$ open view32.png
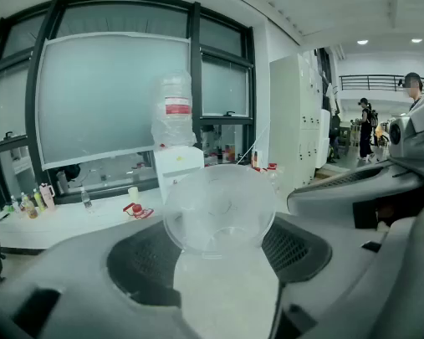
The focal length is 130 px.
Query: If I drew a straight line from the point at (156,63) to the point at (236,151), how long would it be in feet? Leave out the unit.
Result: 5.5
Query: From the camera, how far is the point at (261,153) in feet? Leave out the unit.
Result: 5.1
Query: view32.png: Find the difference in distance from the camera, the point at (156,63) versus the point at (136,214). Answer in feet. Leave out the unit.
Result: 0.6
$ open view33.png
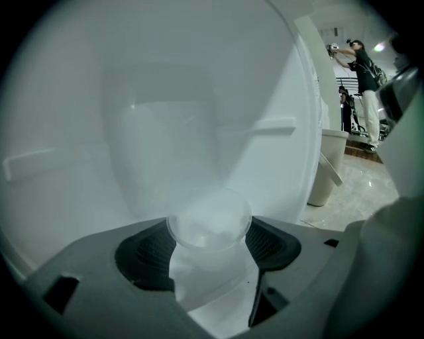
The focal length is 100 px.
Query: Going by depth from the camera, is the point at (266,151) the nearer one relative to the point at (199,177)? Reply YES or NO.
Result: YES
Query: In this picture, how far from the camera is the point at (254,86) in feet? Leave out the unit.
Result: 0.4
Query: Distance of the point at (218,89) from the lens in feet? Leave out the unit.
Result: 0.5
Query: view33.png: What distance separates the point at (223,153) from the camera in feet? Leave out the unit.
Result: 0.6
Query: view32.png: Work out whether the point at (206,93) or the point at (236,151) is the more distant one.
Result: point at (236,151)
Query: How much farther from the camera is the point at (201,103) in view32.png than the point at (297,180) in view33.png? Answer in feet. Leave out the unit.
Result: 3.7
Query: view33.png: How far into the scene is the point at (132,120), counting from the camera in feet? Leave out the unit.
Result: 0.4
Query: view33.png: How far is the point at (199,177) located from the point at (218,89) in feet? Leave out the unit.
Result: 0.6
